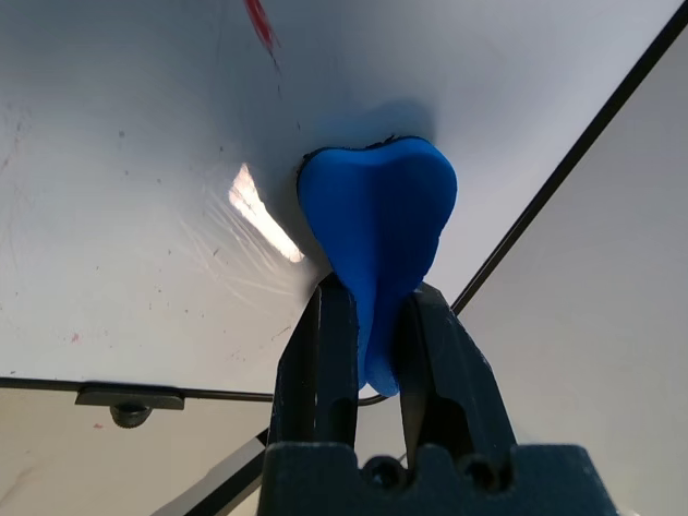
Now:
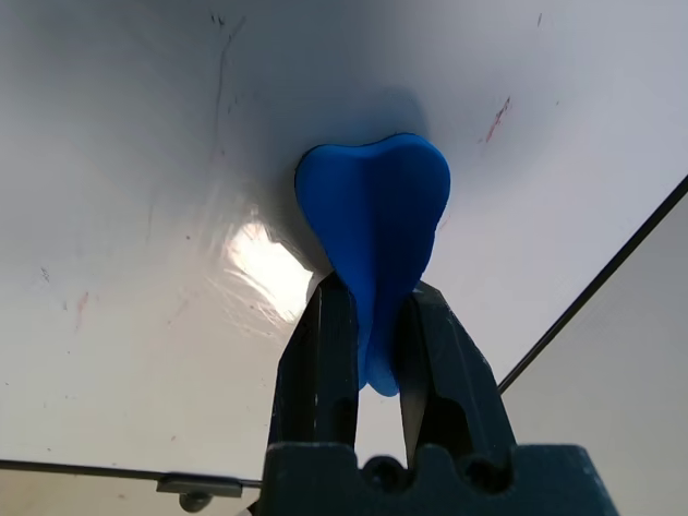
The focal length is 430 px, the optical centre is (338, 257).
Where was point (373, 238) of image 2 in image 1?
moved
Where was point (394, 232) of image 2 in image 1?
moved
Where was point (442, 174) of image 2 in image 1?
on the gripper
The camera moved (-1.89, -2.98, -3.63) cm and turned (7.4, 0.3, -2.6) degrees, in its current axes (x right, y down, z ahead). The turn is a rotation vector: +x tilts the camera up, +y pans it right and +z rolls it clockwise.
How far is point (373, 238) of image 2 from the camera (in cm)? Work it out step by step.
Match in image 1: it moved, so can't triangulate
Estimated depth ≈ 10.5 cm
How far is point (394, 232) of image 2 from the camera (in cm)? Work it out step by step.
Match in image 1: it moved, so can't triangulate
Estimated depth ≈ 10.4 cm
